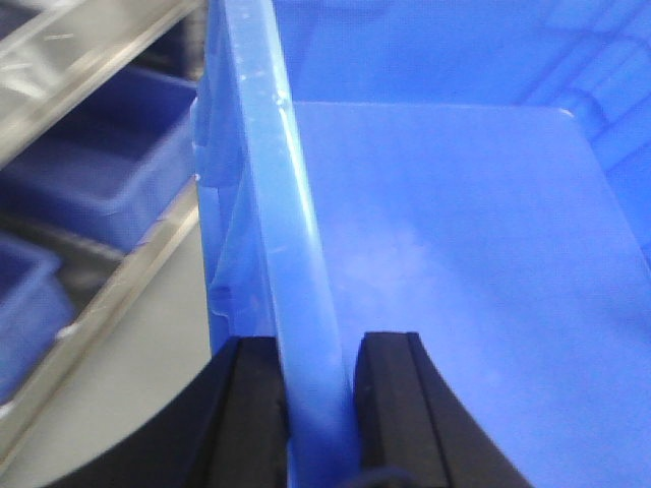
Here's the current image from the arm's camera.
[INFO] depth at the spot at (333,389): 10 cm.
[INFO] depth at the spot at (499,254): 34 cm.
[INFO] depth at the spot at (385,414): 8 cm.
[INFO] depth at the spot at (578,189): 39 cm.
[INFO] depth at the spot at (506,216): 36 cm.
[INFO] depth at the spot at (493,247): 34 cm.
